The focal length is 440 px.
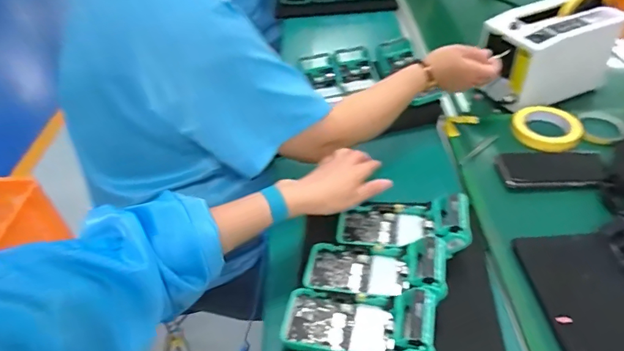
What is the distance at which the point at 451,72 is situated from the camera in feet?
2.44

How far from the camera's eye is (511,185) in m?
0.68

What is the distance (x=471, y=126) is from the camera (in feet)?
2.66

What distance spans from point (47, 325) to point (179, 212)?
0.586ft

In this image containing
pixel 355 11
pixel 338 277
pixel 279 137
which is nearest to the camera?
pixel 338 277

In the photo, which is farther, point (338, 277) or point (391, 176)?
point (391, 176)

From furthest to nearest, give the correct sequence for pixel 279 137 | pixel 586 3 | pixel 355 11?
1. pixel 355 11
2. pixel 586 3
3. pixel 279 137

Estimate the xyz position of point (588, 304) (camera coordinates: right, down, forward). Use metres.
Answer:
(0.320, 0.150, 0.514)

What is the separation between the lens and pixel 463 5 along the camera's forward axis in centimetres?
164.9

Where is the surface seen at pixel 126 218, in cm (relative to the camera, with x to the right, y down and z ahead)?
(-18.6, 4.3, 44.4)

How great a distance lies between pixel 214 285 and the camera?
0.82 meters

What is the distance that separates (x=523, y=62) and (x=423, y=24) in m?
0.93

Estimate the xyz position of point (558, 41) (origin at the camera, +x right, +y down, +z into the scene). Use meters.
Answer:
(0.429, -0.233, 0.771)

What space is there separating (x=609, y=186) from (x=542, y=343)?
0.954 feet

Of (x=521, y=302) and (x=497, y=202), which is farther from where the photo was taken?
(x=497, y=202)

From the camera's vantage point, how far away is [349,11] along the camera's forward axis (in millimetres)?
1270

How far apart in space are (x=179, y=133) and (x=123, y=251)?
22.6cm

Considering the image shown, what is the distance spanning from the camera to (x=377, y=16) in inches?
50.12

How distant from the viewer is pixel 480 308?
546 millimetres

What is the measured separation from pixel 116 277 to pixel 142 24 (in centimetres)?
40.2

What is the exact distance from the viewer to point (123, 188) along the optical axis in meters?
0.69

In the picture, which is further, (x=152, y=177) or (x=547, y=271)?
(x=152, y=177)

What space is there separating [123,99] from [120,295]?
29.6 cm
